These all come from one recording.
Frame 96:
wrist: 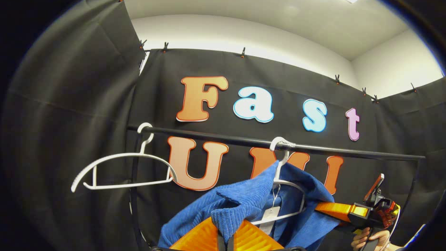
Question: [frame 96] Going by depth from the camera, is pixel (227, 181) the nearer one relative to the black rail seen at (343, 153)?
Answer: nope

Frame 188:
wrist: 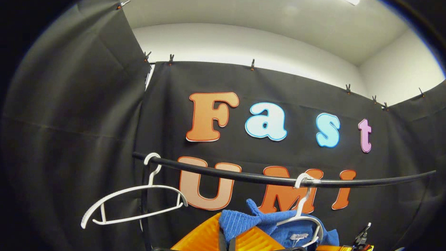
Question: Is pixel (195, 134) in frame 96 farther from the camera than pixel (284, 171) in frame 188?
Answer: nope

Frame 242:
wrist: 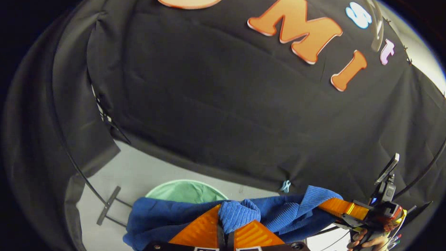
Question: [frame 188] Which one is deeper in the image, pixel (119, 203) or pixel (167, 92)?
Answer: pixel (167, 92)

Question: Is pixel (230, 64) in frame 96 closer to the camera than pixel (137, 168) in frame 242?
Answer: nope

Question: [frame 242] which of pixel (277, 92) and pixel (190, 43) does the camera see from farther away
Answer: pixel (277, 92)

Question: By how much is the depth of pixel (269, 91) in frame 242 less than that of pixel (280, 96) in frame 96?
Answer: 27.6 cm

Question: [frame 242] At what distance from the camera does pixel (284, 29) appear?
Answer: 38.5 cm

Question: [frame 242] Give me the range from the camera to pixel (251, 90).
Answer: 55.9 cm

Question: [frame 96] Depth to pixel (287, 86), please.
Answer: 85.0 cm

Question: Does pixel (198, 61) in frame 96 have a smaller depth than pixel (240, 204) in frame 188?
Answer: nope

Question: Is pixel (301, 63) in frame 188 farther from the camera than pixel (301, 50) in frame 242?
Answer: yep

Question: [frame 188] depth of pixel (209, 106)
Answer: 77.1 cm

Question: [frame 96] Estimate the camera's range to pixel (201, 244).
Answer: 7.4 cm

